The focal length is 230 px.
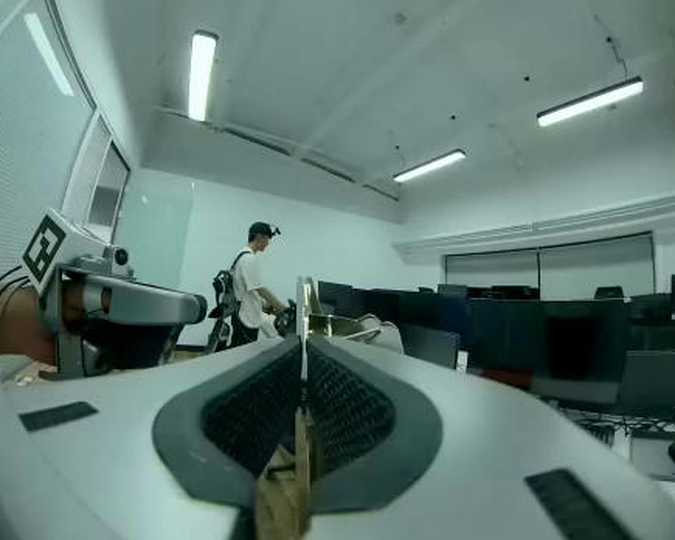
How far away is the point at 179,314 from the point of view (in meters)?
0.161

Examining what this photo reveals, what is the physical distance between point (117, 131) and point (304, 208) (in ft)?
9.653

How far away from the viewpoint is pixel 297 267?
12.181ft

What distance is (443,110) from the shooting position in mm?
2617

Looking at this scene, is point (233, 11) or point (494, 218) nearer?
point (233, 11)

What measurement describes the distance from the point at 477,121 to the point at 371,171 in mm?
2153

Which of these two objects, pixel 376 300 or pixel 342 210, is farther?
pixel 342 210

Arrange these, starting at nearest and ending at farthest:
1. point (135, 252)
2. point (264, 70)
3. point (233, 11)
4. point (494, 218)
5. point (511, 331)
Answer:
point (511, 331)
point (233, 11)
point (264, 70)
point (135, 252)
point (494, 218)

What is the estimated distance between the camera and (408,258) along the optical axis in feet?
17.021

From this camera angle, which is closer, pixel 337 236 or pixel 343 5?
pixel 343 5

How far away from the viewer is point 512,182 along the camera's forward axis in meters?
3.346

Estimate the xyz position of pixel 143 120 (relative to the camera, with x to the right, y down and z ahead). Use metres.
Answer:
(-2.474, -1.837, 1.981)

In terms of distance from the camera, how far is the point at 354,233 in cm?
445.3

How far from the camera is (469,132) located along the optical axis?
287.3 cm

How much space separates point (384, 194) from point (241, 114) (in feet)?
11.260

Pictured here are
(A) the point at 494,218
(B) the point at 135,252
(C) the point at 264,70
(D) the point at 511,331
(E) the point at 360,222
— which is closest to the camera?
(D) the point at 511,331

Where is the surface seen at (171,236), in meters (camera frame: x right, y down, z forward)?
(-2.221, -0.375, 2.664)

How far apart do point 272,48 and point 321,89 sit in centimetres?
83.3

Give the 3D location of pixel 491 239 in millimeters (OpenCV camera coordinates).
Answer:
(2578, -414, 3646)

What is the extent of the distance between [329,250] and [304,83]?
266.3cm

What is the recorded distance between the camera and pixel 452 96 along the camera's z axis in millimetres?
2333

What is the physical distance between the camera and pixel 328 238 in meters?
4.098

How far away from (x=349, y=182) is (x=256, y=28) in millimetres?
3282
